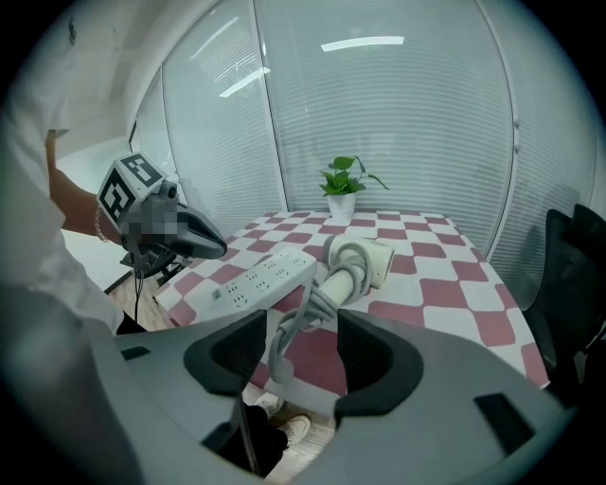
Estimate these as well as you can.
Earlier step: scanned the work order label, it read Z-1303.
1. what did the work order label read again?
Z-1303
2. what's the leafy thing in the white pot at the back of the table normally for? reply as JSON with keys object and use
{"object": "potted plant", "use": "decoration"}
3. Can you tell how far the spot at [411, 243] is from the camera?
12.3 inches
4. Given the spot at [221, 160] and the white hair dryer at [365, 258], return the one farther from the camera.
the spot at [221, 160]
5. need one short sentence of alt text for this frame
A gripper's view of a checkered table with various items on it, in front of frosted glass panels.
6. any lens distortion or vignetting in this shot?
yes, fisheye distortion and dark corners
7. How far is the white power strip at [260, 275] from me, looking through this camera?
10.0 inches
